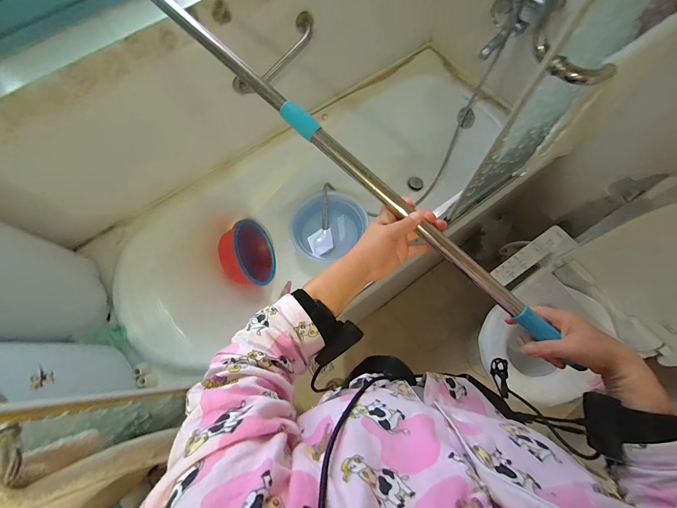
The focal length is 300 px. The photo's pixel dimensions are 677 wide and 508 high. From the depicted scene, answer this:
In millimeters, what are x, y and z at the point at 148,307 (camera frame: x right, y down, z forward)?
(-651, 183, 1032)

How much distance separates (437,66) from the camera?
130.9 centimetres

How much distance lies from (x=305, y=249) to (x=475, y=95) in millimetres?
1010

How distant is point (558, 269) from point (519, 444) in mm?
1003

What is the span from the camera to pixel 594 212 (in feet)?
4.157

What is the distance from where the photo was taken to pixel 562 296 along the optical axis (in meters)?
1.084

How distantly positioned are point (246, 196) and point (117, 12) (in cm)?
72.2

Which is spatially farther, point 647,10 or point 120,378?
point 120,378

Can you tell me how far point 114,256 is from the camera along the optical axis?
109.3cm

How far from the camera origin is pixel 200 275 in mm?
1221

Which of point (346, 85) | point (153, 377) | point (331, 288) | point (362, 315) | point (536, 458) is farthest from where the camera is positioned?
point (362, 315)

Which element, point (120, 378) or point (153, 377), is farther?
point (153, 377)

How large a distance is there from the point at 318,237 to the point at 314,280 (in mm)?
1058

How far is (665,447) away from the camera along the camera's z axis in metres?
0.346

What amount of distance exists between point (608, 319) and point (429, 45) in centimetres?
134.9

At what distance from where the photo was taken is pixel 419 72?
1358 mm

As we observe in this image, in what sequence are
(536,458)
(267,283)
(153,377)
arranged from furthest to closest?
(267,283)
(153,377)
(536,458)

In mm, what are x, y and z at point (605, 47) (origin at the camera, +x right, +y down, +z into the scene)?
(536, -414, 604)

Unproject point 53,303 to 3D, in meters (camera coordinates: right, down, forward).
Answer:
(-0.780, 0.137, 0.823)

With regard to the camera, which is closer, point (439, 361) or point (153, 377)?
point (153, 377)

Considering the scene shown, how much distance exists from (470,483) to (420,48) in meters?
1.703

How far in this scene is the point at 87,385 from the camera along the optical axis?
72.8 cm

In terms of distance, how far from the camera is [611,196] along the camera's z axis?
1156 millimetres
